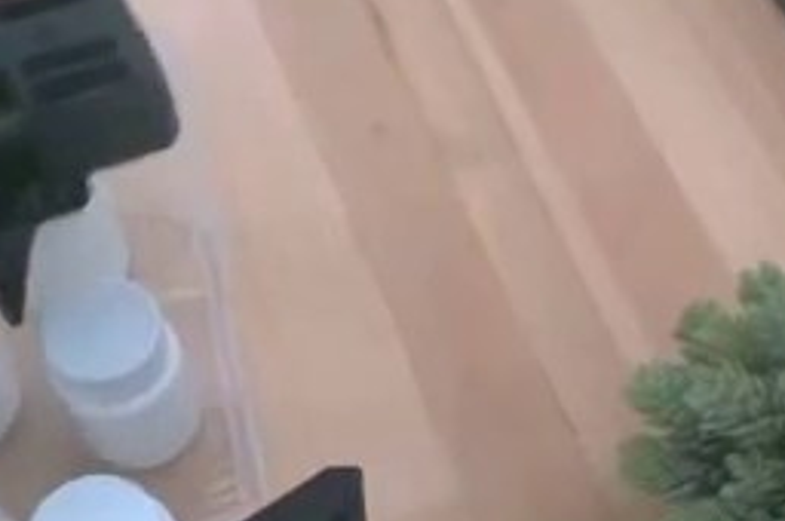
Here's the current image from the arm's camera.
### For my lab report, what is the width of the white bottle near <114, 360> in cm? Roughly is fine. Answer in JSON.
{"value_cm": 4}

### distance from camera to the white bottle near <114, 360> in cm? Roughly is fine. Answer in JSON.
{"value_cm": 31}

